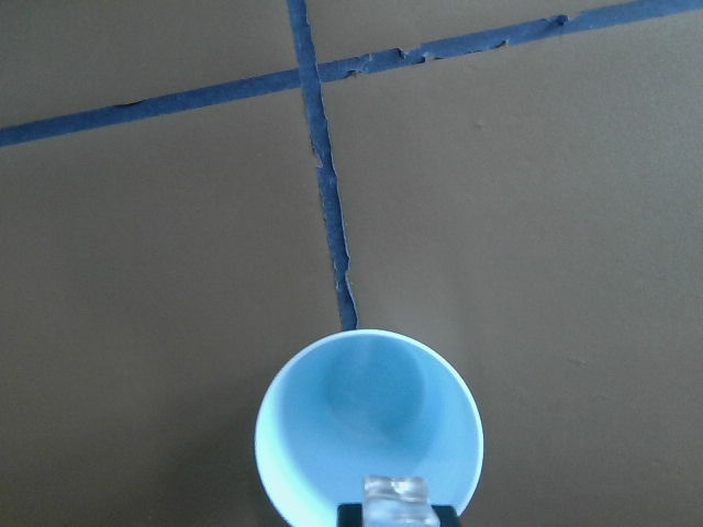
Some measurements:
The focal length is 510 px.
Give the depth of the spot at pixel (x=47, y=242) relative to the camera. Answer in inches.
10.5 inches

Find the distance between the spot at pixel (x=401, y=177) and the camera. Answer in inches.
10.0 inches

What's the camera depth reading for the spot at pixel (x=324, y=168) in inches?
10.1 inches

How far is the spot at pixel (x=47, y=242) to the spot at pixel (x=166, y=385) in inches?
3.9 inches

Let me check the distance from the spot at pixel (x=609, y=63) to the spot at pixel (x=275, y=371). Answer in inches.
8.8 inches

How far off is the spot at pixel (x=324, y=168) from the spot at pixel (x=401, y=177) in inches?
1.5 inches

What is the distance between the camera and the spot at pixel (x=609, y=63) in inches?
9.7 inches

